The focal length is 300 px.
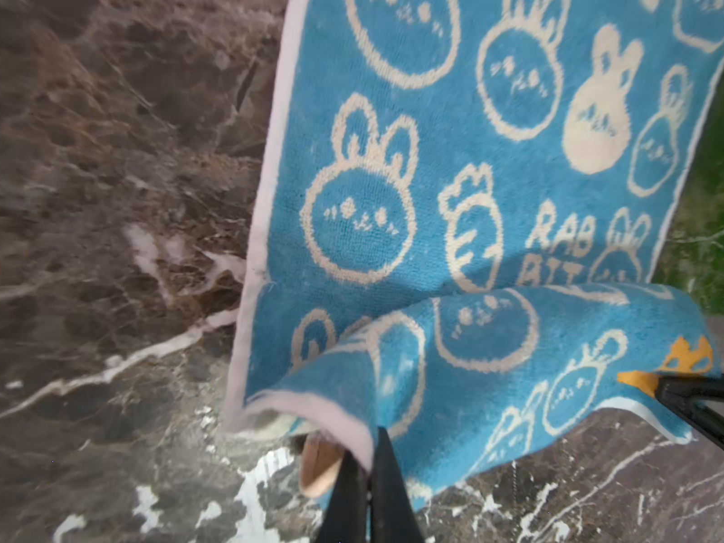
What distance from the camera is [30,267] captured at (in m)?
0.095

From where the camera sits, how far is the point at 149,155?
100 mm

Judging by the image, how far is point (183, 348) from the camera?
0.377 feet

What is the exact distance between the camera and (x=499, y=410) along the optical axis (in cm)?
12.4

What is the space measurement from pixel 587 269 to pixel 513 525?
17.6 centimetres

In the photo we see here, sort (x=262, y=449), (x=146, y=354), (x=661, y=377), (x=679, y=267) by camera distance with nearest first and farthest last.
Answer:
1. (x=146, y=354)
2. (x=262, y=449)
3. (x=661, y=377)
4. (x=679, y=267)

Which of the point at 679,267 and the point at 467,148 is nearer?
the point at 467,148

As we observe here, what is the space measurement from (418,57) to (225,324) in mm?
125

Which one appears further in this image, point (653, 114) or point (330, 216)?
point (653, 114)

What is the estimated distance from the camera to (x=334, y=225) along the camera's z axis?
123 millimetres

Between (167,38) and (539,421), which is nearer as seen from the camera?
(167,38)

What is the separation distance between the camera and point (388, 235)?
0.433ft

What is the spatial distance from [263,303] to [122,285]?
1.79 inches

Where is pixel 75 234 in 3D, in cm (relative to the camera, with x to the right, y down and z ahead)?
(-9.0, -1.1, 9.7)

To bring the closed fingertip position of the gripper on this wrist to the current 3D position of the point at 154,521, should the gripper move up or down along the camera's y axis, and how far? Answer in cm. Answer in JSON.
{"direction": "down", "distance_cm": 4.3}

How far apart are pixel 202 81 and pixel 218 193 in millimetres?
33

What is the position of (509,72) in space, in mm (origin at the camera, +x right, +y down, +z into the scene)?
(67, -84, 137)

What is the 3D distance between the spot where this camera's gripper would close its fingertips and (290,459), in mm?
64

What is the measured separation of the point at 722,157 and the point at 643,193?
0.310ft

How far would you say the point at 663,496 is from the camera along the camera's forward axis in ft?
0.987

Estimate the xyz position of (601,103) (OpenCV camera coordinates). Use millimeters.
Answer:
(128, -84, 161)

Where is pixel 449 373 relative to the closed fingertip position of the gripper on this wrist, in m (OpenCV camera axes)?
(0.036, -0.011, 0.033)

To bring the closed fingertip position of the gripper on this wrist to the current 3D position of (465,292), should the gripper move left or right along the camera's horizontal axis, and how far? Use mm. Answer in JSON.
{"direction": "right", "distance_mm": 52}

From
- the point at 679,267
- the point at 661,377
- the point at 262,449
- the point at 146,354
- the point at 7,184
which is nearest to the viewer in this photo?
the point at 7,184

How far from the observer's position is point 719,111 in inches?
8.03

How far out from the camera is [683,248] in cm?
22.2

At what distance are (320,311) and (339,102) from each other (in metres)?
0.076
